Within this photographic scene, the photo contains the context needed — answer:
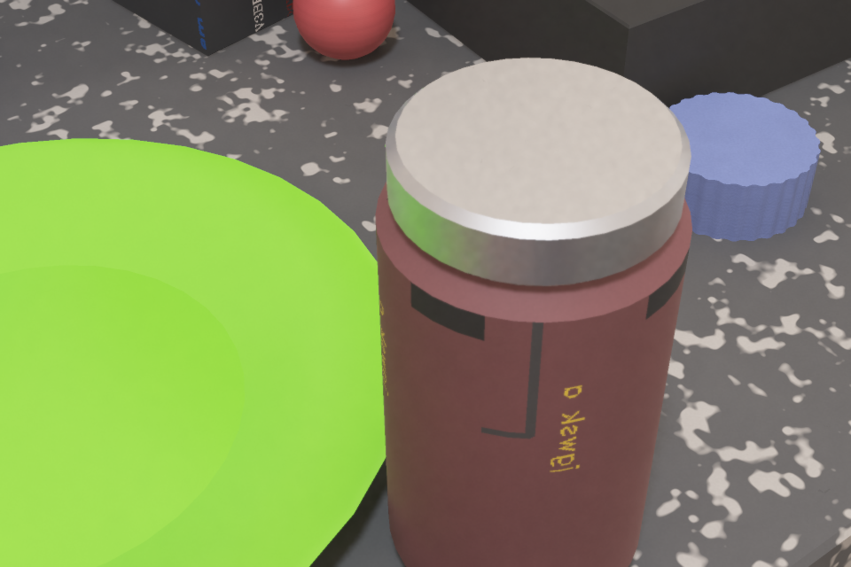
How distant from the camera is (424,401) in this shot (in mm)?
264

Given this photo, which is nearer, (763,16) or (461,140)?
(461,140)

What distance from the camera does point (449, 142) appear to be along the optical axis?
0.244 m

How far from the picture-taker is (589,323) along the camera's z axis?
23.8cm

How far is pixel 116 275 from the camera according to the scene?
39.8 cm

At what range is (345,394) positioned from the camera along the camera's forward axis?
0.344 m

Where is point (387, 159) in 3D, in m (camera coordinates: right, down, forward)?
(-0.007, -0.024, 0.244)

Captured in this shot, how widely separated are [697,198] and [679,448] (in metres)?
0.097

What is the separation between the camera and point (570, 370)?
0.804 feet

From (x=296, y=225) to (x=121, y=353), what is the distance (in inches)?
2.62

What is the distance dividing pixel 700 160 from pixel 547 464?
17.8 centimetres

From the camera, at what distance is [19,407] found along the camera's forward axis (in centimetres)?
35.7

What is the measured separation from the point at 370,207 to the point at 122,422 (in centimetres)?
12.0

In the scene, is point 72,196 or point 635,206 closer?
point 635,206

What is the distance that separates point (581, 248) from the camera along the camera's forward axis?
22.8 centimetres

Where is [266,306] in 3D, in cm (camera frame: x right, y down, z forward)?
(-4.8, 0.7, 38.0)

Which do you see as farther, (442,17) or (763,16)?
(442,17)

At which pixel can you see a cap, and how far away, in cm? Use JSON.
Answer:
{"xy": [746, 165], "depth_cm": 40.8}
